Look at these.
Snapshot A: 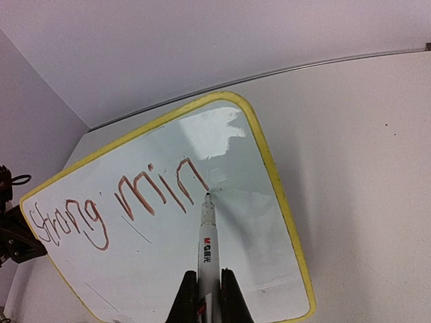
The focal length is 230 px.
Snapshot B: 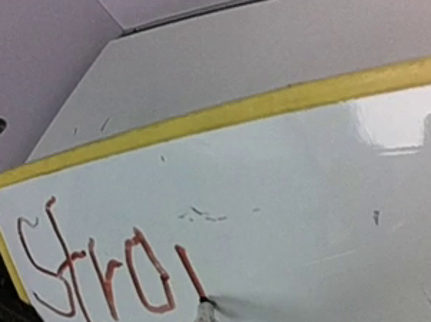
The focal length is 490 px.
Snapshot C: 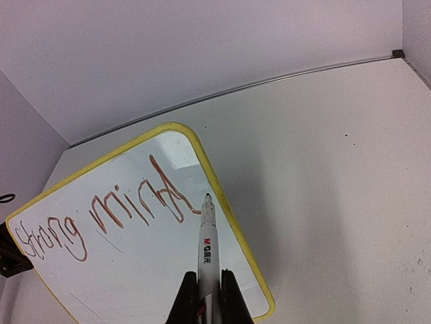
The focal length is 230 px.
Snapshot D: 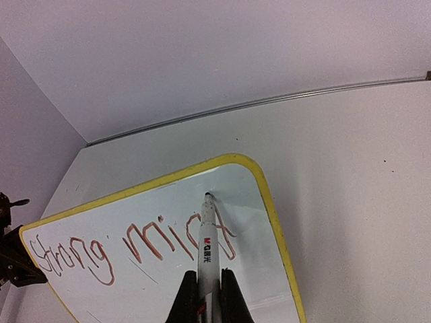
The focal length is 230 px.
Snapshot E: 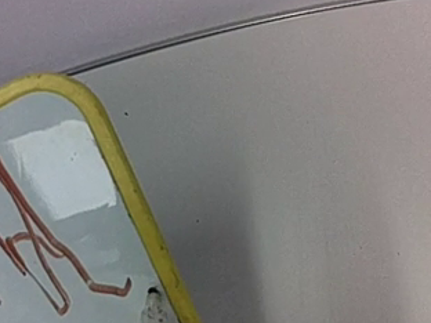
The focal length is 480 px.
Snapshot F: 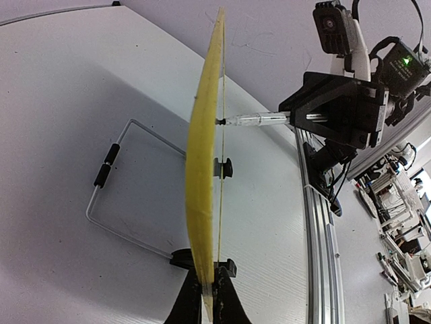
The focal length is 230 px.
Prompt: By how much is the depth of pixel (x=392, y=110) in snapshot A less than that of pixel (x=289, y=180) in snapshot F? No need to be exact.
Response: 21 cm

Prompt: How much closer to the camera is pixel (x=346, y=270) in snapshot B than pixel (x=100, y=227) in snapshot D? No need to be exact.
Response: 6 cm

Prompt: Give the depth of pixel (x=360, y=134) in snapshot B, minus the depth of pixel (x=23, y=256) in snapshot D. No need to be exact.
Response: -12 cm

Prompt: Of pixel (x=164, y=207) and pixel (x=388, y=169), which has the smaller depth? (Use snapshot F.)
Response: pixel (x=164, y=207)

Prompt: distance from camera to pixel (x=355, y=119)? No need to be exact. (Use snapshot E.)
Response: 36 cm

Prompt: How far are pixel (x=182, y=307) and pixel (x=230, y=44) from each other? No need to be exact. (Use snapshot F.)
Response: 71 cm

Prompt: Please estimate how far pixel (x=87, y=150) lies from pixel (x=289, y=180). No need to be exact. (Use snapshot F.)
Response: 41 cm

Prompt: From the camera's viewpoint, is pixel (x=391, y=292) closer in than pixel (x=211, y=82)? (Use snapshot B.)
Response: yes

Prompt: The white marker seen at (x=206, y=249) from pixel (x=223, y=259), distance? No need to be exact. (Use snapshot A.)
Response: 7 cm

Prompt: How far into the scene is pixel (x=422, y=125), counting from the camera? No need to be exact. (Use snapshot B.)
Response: 10 cm

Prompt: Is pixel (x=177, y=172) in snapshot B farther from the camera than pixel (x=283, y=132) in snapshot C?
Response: no

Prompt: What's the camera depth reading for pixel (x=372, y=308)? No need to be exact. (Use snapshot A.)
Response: 16 cm

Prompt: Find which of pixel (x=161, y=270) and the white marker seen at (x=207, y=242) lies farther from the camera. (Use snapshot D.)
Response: pixel (x=161, y=270)

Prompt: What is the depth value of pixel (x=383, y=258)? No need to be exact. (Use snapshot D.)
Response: 21 cm

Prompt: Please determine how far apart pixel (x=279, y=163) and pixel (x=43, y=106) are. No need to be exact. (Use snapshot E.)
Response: 24 cm

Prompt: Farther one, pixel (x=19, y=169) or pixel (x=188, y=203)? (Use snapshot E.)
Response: pixel (x=188, y=203)

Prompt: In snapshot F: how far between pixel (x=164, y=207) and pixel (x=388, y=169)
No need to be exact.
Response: 281 cm

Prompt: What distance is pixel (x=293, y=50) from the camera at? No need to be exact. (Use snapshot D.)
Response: 43 cm

